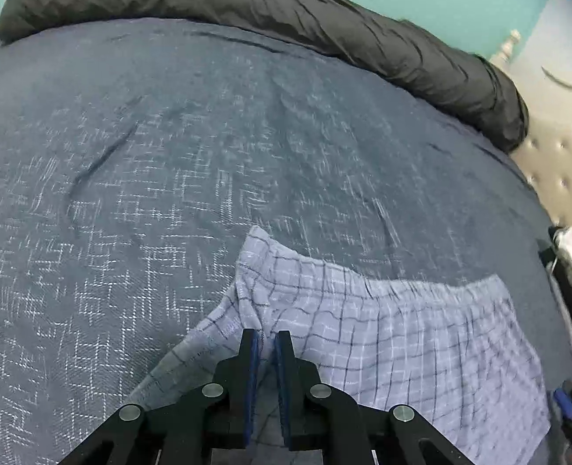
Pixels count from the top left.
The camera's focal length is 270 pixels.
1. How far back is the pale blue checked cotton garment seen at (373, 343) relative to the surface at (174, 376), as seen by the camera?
0.043 m
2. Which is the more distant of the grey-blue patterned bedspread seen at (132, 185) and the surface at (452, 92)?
the surface at (452, 92)
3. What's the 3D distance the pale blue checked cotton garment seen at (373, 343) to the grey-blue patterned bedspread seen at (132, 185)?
0.179 m
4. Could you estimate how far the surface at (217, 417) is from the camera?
0.062 m
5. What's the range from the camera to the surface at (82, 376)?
0.082 m
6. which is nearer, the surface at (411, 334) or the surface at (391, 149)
the surface at (411, 334)
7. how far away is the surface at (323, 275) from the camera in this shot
0.156 m
